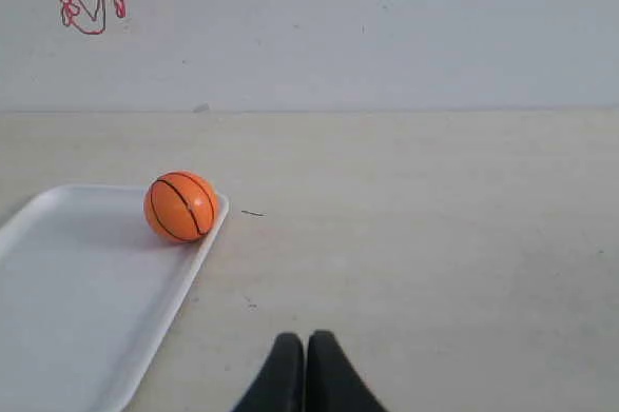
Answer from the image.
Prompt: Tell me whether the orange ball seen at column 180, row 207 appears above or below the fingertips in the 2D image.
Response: Above.

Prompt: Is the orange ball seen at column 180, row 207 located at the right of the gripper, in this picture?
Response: No.

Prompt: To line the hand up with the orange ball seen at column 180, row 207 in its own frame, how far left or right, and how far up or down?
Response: 9.7cm to the left and 5.4cm down.

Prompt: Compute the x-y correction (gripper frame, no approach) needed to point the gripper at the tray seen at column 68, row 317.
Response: 17.1cm to the left and 12.0cm down.

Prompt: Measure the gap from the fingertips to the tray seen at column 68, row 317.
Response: About 31.5cm.

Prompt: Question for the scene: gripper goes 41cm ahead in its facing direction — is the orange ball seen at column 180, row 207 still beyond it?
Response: No.

